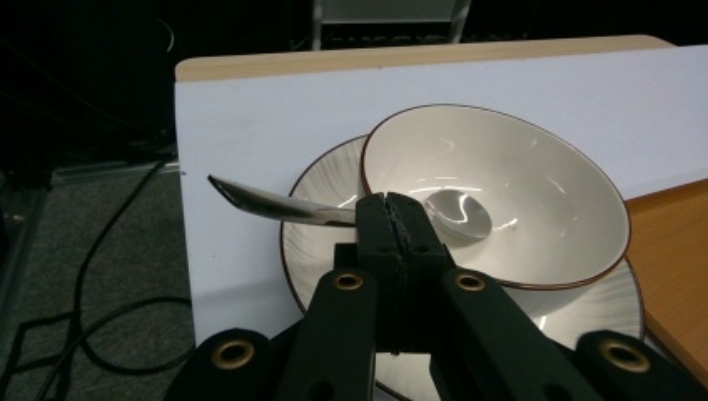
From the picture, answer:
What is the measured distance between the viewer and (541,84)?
15.95 inches

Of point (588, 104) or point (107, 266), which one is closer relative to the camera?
point (588, 104)

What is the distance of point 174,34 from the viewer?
1276mm

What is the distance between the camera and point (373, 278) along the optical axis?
0.073 metres

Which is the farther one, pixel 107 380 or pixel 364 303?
pixel 107 380

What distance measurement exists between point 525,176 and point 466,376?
159 millimetres

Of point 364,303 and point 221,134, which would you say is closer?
point 364,303

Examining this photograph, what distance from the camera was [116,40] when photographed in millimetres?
1020

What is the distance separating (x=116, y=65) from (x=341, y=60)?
959mm

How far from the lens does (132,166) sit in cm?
117.2

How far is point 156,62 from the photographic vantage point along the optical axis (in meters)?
1.109

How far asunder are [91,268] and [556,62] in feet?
3.560

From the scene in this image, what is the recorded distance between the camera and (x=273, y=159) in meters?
0.266

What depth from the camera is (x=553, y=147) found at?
0.611 feet

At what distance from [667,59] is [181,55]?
1.399 metres

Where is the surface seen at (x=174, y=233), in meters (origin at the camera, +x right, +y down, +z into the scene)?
(-0.503, 0.090, 1.012)

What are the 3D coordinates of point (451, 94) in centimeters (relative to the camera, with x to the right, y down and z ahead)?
(9.8, -10.7, 36.4)

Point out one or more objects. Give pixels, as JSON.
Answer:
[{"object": "spoon", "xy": [314, 211]}]
